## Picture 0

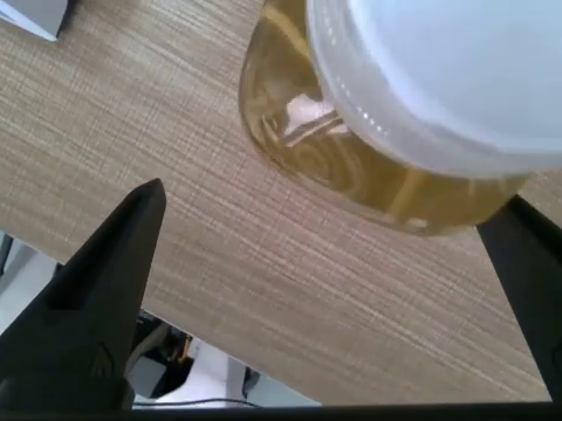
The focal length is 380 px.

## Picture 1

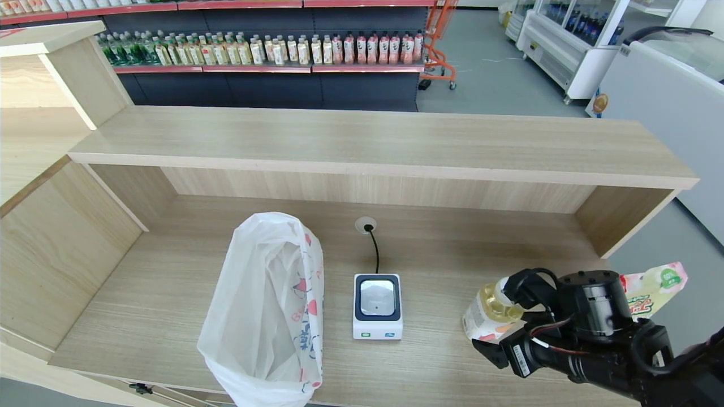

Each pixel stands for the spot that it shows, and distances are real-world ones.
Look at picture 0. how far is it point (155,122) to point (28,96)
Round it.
7 cm.
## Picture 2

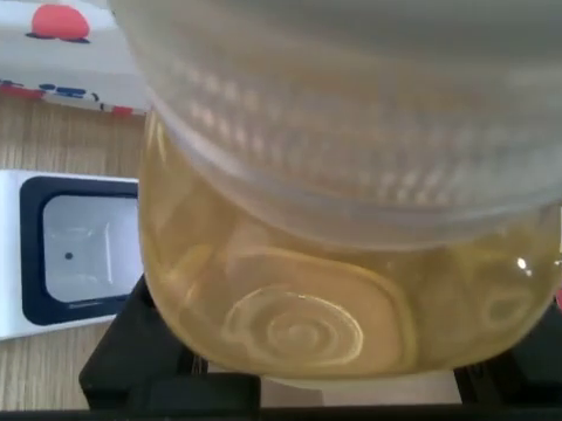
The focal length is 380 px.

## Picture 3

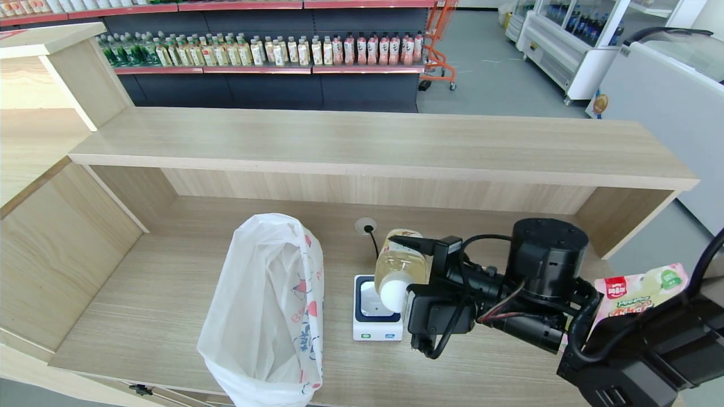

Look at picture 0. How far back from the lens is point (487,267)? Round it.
22 cm.
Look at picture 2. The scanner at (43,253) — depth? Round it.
22 cm.
